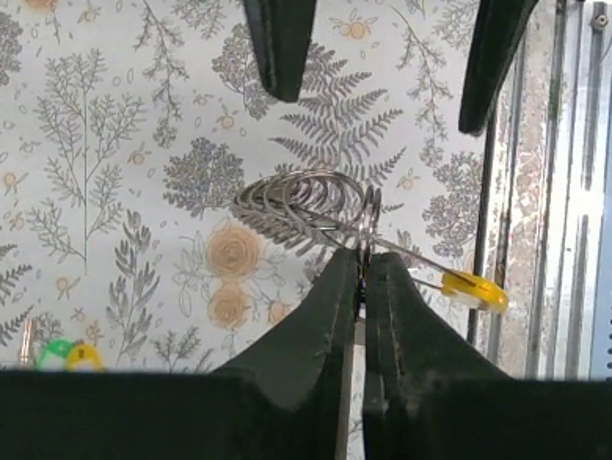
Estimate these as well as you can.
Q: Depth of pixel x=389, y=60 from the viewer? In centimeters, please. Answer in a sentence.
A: From the viewpoint of this photo, pixel x=389, y=60 is 46.0 centimeters away.
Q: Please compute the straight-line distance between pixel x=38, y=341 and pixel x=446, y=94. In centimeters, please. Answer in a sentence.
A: A straight line from pixel x=38, y=341 to pixel x=446, y=94 would be 35.5 centimeters long.
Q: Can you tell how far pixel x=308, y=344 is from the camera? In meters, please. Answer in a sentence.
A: Looking through the camera, pixel x=308, y=344 is about 0.087 meters away.
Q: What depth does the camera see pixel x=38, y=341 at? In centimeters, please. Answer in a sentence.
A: From the viewpoint of this photo, pixel x=38, y=341 is 47.5 centimeters away.
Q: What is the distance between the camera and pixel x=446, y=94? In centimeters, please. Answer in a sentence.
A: The camera sees pixel x=446, y=94 at a depth of 45.7 centimeters.
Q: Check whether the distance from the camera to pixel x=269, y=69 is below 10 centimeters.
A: Nope
